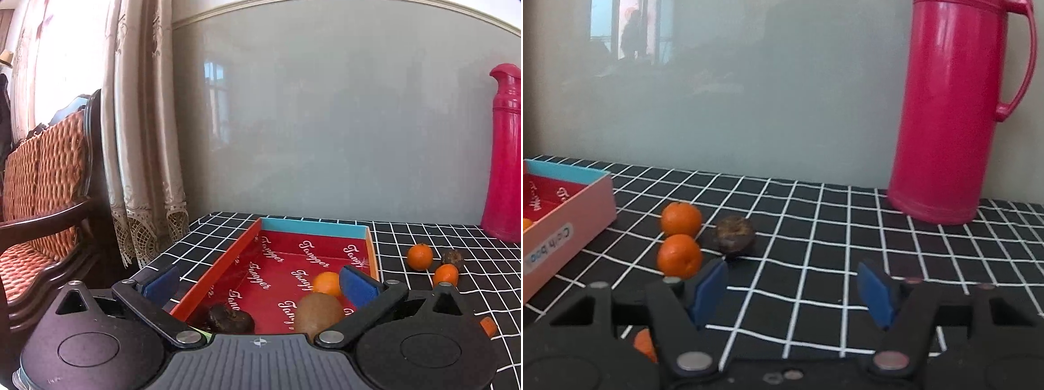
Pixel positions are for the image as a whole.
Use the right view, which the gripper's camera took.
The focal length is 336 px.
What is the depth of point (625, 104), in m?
0.525
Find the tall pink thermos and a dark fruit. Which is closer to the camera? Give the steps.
Tall pink thermos: pixel (959, 84), depth ≈ 34.7 cm
Dark fruit: pixel (732, 233), depth ≈ 31.2 cm
Comparison: 31.2 < 34.7
Closer: dark fruit
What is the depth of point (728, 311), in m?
0.246
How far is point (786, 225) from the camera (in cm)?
38.0
